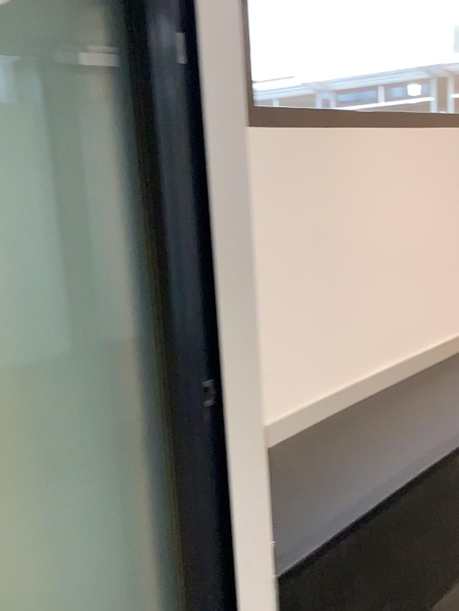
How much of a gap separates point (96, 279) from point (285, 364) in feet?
4.78

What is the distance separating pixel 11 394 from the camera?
1251 mm

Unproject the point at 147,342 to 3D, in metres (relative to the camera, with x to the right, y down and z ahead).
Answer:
(-0.14, 0.06, 1.34)

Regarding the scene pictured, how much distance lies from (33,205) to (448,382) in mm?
2393

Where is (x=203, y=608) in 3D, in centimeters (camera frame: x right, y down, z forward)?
(-5, 58, 149)

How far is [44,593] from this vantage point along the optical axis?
1319 mm

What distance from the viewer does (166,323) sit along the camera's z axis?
52.5 inches

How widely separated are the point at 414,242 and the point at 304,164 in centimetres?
92

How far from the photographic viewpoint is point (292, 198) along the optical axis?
2.71 meters

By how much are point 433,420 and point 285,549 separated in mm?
1112

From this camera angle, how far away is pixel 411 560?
2393mm

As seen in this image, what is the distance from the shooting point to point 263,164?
100 inches

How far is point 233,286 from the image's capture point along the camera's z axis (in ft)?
5.63

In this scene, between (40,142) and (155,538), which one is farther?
(155,538)

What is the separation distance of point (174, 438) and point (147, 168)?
476mm

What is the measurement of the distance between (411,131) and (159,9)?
2.25 metres

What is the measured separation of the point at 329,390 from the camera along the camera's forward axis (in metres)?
2.98

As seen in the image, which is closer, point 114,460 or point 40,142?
point 40,142

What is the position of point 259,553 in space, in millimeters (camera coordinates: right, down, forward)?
(69, 577, 1812)

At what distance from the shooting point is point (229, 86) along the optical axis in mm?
1611
